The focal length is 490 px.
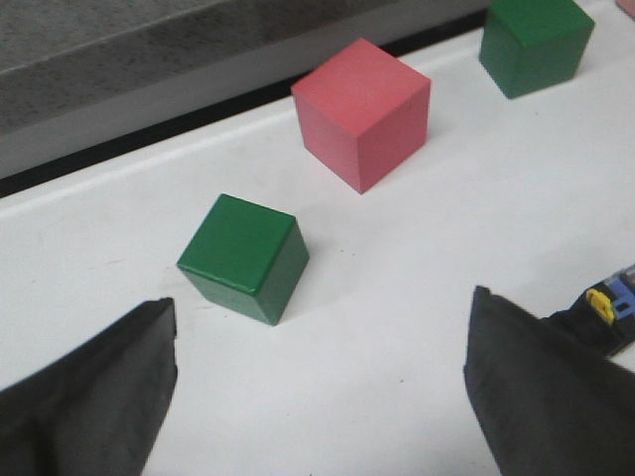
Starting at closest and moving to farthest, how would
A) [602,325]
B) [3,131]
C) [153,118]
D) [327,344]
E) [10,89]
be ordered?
[602,325] → [327,344] → [10,89] → [3,131] → [153,118]

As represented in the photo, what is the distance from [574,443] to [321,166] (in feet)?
0.901

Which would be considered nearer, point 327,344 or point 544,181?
point 327,344

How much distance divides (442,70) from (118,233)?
10.35 inches

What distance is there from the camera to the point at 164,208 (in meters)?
0.339

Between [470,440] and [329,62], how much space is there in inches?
8.88

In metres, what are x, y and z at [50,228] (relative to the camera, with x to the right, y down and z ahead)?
(-0.188, 0.009, 0.345)

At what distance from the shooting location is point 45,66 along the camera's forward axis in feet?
0.954

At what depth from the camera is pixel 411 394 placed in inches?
9.98

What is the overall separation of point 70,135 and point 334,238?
0.667 ft

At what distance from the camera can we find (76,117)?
0.333 meters

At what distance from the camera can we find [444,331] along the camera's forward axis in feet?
0.878

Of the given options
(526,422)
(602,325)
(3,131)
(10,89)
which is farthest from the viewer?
(3,131)

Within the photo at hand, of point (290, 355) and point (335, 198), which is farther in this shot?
point (335, 198)

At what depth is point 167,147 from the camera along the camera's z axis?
0.368m

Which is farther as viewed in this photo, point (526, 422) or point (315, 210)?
point (315, 210)

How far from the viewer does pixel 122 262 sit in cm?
32.2

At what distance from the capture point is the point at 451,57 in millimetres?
376

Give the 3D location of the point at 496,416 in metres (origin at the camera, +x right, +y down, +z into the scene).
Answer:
(0.036, 0.041, 0.100)

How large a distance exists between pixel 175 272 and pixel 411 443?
17.2 cm

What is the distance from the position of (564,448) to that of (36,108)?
33.7cm

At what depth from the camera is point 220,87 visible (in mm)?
358

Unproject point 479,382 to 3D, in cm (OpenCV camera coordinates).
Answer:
(3.6, 3.7, 10.9)
